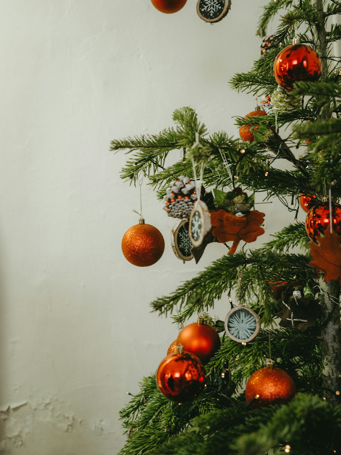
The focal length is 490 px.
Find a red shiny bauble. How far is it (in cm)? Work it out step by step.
Pixel: (269, 387)
Edges: (245, 392), (294, 383)
Size in pixels = sqrt((294 - 245)^2 + (392 - 383)^2) = 50 px
Physical size ≈ 6.2 cm
Depth = focal length * physical size / size in pixels = 490 * 6.2 / 50 = 60.8 cm
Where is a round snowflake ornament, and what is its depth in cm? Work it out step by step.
Pixel: (199, 223)
Edges: (196, 247), (202, 200)
Size in pixels = sqrt((202 - 196)^2 + (247 - 200)^2) = 47 px
Physical size ≈ 5.6 cm
Depth = focal length * physical size / size in pixels = 490 * 5.6 / 47 = 58.4 cm
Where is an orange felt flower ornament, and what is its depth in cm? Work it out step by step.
Pixel: (236, 227)
Edges: (213, 227), (262, 227)
Size in pixels = 262 - 213 = 49 px
Physical size ≈ 6.1 cm
Depth = focal length * physical size / size in pixels = 490 * 6.1 / 49 = 61.0 cm
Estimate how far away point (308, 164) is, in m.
0.70
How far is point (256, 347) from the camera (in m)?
0.70
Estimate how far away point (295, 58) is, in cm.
64.5
